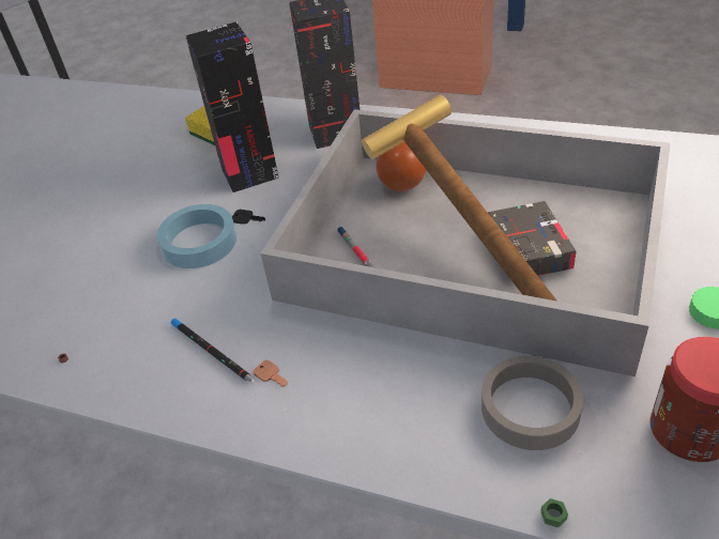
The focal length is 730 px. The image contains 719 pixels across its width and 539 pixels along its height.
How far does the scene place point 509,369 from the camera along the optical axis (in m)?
0.73

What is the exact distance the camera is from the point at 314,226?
909mm

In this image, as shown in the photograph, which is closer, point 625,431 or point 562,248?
point 625,431

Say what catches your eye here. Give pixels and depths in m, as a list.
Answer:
- box (537, 236): 0.845 m
- hammer (455, 189): 0.824 m

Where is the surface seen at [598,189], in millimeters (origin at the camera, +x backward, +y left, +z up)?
(-939, -303, 101)

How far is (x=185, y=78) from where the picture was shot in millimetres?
2545

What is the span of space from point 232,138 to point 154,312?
258mm

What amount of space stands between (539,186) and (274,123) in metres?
0.42

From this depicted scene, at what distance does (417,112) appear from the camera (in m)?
0.86

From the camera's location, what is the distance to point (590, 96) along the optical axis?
2.21 metres

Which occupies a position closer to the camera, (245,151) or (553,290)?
(553,290)

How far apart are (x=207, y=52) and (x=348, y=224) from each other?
27.2 centimetres

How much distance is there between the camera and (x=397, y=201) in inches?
37.81

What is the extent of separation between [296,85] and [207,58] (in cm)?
160.0

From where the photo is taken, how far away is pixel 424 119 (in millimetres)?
862

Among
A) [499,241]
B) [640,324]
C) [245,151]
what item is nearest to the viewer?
[640,324]

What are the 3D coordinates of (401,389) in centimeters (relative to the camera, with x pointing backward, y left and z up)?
(-74.4, -4.3, -12.2)

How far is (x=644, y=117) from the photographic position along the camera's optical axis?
6.913 feet
